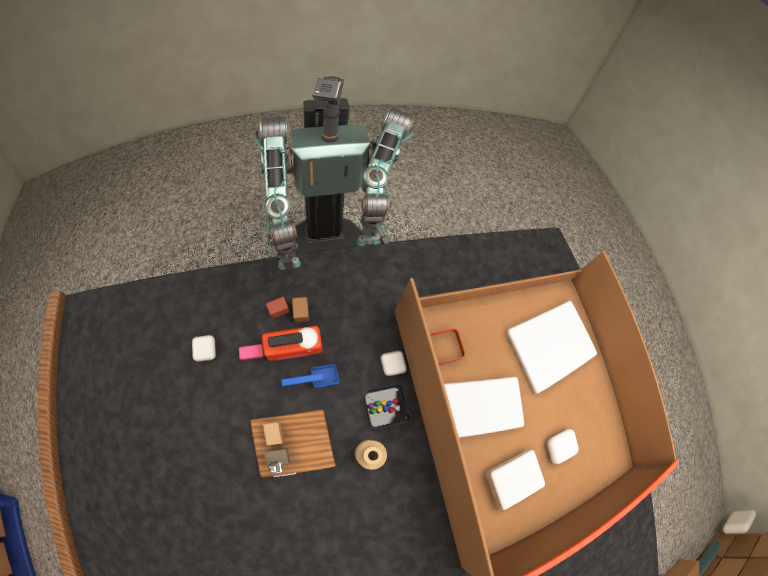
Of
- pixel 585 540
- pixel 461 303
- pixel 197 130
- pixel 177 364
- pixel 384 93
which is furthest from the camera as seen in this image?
pixel 384 93

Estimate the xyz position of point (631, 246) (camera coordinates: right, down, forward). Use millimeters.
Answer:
(2944, -494, 3013)

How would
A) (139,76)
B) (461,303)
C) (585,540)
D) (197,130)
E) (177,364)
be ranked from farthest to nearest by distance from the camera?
(197,130) > (139,76) > (461,303) > (177,364) > (585,540)

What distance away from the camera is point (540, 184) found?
3.13 metres

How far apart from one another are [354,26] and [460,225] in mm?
2209

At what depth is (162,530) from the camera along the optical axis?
2.539ft

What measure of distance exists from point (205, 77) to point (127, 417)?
3.10 metres

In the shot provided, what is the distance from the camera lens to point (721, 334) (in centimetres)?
214.0

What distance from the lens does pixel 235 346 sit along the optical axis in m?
1.17

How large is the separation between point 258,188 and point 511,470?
265.2cm

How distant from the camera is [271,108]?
3.01 m

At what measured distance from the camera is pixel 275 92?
9.316 ft

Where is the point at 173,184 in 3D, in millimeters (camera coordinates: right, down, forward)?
(-1940, -954, 2417)

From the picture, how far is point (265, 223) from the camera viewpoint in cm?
236.4

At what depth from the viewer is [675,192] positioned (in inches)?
100.78

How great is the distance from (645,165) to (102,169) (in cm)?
640.0

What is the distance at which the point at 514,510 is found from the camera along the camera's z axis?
1.01m

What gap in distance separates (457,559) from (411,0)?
4.00 m

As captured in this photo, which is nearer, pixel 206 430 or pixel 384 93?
pixel 206 430

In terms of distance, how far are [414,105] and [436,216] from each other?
1.77m

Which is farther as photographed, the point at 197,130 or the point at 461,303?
the point at 197,130

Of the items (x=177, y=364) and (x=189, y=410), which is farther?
(x=177, y=364)

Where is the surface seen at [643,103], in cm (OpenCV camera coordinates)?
(324.2, -230.5, 260.9)
